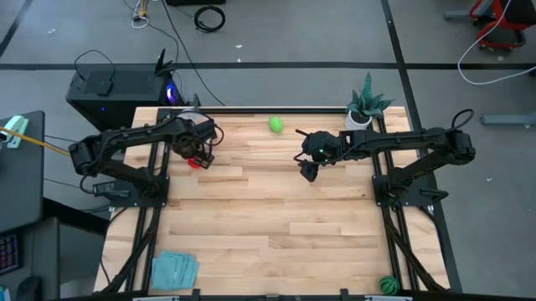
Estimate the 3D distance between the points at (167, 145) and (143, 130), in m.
0.223
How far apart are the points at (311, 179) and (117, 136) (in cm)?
56.0
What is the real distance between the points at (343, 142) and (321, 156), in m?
0.109
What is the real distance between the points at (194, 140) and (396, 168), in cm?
67.6
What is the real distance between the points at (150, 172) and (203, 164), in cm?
18.8
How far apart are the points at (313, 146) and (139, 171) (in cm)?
58.1
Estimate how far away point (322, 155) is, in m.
0.820
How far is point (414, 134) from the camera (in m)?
0.684
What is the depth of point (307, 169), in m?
0.828
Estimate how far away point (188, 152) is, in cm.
89.9
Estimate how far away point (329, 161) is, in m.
0.823
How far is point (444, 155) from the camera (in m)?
0.679
